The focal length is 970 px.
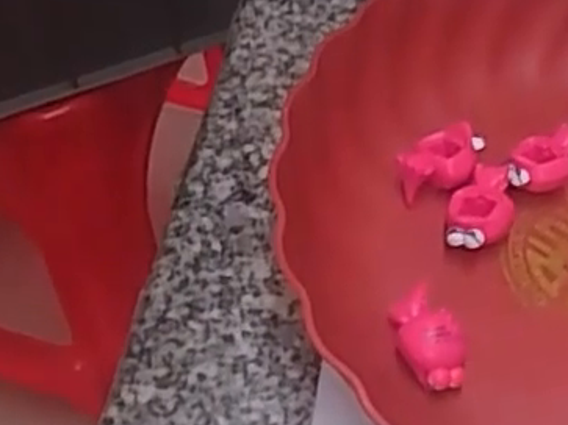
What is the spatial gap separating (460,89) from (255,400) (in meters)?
0.16

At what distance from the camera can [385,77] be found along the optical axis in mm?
389

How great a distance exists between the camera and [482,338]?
347 millimetres

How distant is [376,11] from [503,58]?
0.07 m

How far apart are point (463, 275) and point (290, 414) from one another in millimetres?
85

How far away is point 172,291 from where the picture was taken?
0.37 m

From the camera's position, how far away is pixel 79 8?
2.289 ft

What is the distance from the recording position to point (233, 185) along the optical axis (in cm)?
40.0

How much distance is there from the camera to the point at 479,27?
403mm

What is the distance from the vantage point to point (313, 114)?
362 mm

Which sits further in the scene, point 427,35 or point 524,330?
point 427,35

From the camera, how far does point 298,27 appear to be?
1.472 ft

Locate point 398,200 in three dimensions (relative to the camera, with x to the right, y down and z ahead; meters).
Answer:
(0.046, -0.005, 0.383)

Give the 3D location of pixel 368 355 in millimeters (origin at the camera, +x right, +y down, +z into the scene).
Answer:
(31, 52, 348)

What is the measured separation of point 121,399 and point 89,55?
43.5 centimetres

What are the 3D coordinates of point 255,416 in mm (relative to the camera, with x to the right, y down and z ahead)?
(-10, 72, 344)

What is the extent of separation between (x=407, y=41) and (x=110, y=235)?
0.51m

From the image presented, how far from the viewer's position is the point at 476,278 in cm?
36.6

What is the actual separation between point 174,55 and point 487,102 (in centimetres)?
39.6
